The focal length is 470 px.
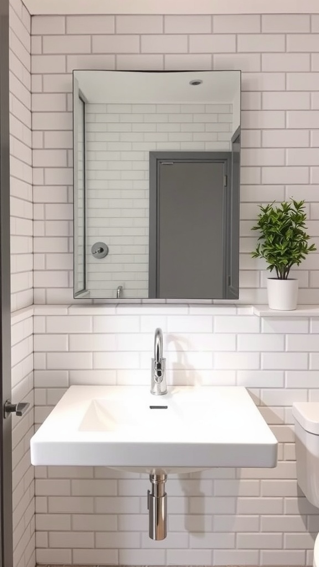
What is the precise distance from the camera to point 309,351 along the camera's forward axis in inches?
70.9

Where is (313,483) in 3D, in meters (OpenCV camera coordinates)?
(0.54, 0.70, 1.63)

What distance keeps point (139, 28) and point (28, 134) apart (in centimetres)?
59

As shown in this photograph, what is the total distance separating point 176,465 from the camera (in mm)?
1326

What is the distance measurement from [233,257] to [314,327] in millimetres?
409

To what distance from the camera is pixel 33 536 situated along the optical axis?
1.84 meters

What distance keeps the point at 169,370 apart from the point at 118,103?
40.9 inches

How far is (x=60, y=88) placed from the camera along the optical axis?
5.90ft

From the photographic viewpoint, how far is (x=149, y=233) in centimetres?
180

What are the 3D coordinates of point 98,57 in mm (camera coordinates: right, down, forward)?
(-234, -865, 1792)

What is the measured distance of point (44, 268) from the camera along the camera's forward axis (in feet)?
6.06

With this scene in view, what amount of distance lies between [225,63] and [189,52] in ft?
0.48

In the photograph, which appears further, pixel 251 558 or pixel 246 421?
pixel 251 558

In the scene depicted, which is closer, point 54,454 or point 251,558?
point 54,454

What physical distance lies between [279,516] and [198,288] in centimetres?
95

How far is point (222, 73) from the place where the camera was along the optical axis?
175 centimetres

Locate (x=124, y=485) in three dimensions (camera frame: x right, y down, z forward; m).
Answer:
(-0.14, 0.80, 1.85)

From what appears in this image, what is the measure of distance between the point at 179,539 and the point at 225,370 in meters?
0.69

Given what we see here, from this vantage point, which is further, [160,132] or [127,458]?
[160,132]

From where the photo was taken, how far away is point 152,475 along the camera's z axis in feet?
5.25

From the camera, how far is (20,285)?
1.71 m
